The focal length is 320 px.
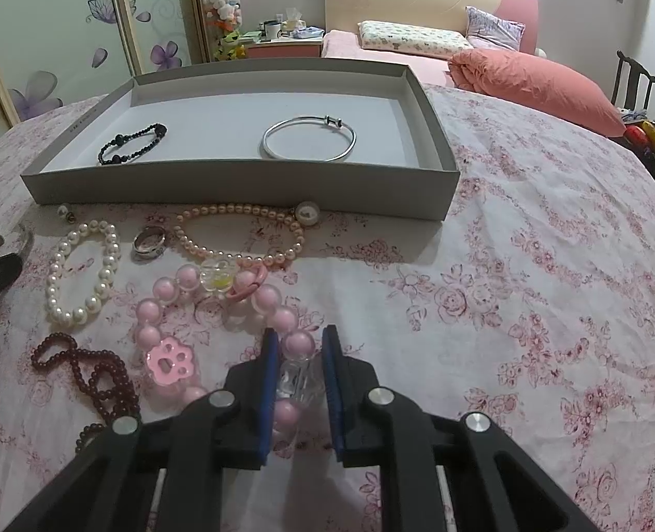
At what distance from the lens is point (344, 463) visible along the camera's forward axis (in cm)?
6.8

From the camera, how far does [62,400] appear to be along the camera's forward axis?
100 mm

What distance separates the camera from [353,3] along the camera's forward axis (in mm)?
1470

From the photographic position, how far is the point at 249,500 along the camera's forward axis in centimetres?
8.8

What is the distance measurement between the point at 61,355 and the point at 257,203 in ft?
0.449

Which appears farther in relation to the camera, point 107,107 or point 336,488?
point 107,107

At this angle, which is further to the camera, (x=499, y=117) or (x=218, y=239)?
(x=499, y=117)

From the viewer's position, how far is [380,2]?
1450 millimetres

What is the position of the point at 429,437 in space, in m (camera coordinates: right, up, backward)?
(0.025, -0.040, -0.064)

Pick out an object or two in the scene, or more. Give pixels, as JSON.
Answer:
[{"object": "black bead bracelet", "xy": [131, 143]}, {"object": "white pearl bracelet", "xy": [85, 275]}, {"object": "ring", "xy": [149, 241]}, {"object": "pink bead bracelet", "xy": [209, 316]}, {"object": "small-pearl strand", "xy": [240, 233]}, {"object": "thin silver bangle", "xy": [310, 137]}]

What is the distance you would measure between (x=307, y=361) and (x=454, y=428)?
0.067m

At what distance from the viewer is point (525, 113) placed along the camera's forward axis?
0.306 meters

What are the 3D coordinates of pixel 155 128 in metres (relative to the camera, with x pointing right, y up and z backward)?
(-0.160, 0.130, -0.246)

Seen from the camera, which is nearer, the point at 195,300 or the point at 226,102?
the point at 195,300

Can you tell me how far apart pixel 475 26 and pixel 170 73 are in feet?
6.688

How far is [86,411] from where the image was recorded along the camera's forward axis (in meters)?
0.099

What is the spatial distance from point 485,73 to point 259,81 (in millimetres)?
939

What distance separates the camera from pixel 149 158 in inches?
8.50
